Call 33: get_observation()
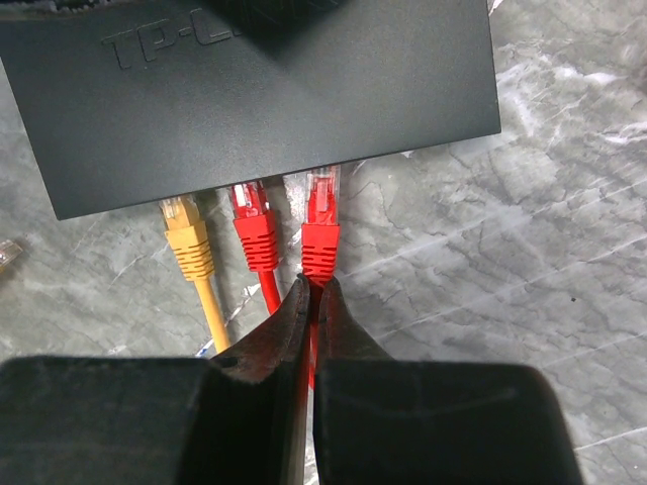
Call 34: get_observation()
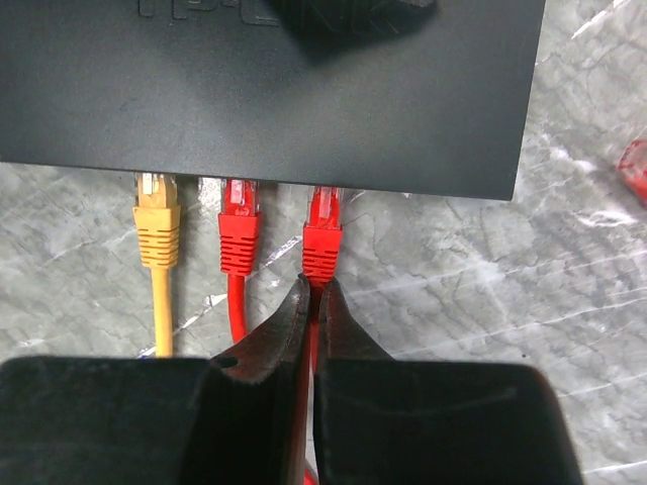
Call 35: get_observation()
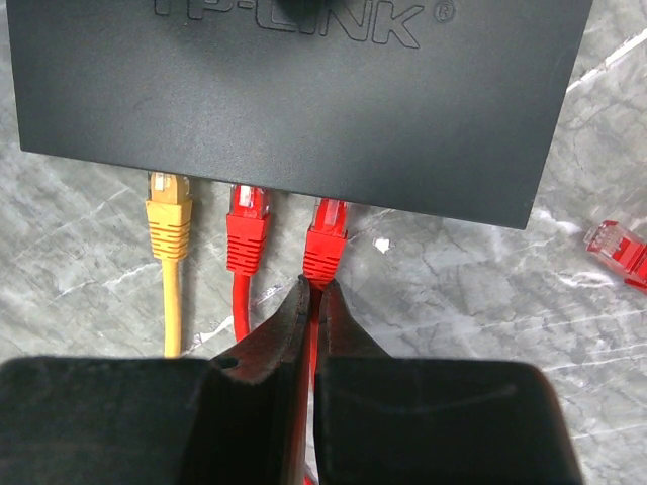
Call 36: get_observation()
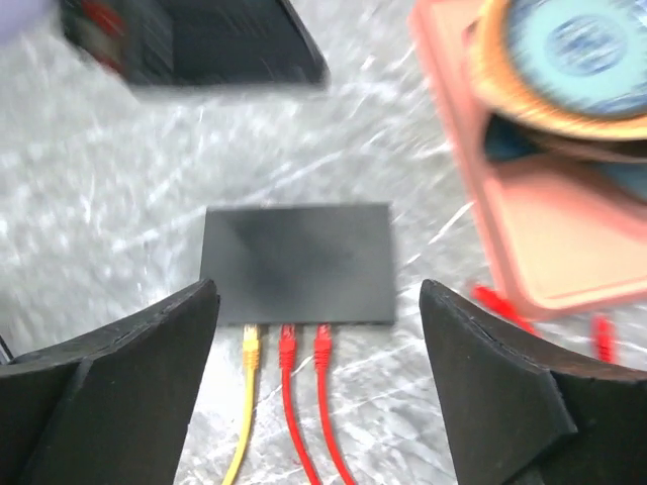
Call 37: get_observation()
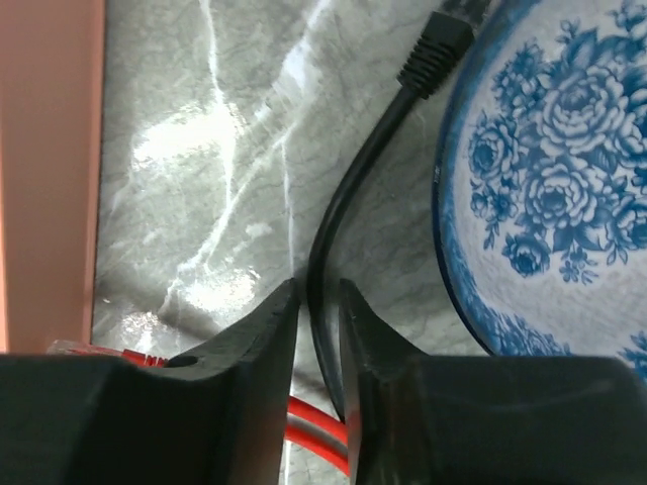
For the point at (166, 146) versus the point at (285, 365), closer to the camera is the point at (285, 365).
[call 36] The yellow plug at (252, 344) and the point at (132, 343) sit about twenty-three centimetres from each other.
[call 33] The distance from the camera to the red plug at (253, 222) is fourteen centimetres.
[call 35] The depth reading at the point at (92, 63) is eleven centimetres.
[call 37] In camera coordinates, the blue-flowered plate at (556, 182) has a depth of thirteen centimetres.
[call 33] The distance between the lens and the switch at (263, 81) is twelve centimetres.
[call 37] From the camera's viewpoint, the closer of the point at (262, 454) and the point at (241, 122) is the point at (262, 454).
